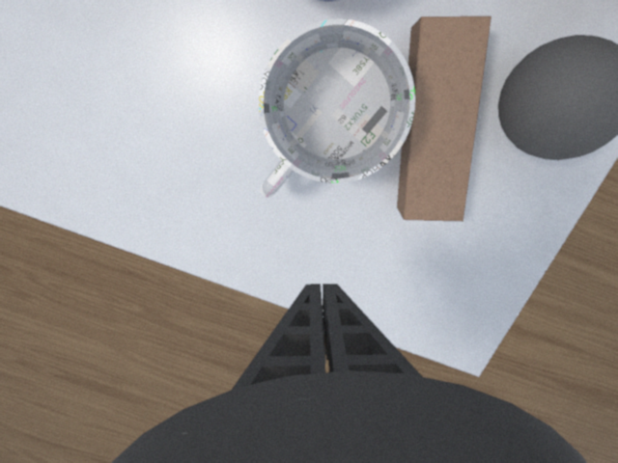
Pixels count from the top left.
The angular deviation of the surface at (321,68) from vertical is 90 degrees.
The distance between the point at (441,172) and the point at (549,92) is 6.9 cm.
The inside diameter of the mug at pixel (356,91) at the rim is 7.6 cm.
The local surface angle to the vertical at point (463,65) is 90 degrees.
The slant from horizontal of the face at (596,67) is 27 degrees.
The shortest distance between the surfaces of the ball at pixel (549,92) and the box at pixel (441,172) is 1.3 cm.
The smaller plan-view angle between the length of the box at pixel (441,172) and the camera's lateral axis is 90 degrees.
